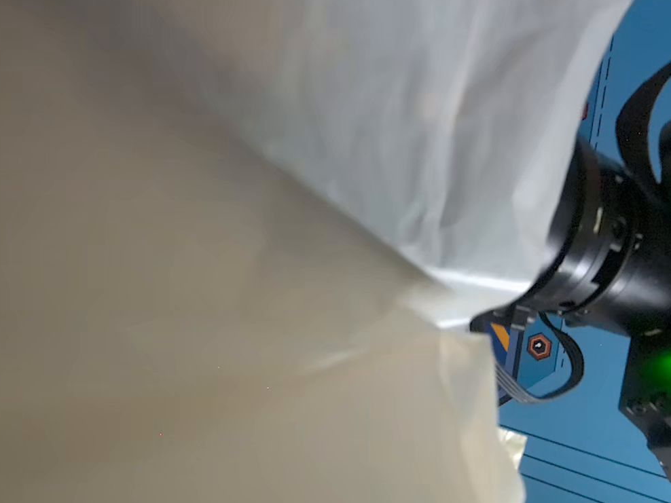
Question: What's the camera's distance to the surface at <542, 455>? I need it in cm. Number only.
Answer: 74.1

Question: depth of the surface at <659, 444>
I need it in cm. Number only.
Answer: 14.7

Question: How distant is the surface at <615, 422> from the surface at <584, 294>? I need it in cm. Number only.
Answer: 71.0

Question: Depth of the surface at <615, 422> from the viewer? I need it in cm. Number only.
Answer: 66.7

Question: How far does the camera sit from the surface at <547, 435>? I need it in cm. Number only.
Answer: 74.0

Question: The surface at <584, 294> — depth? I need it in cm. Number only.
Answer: 13.1

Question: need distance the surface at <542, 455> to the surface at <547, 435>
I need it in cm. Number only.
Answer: 3.4

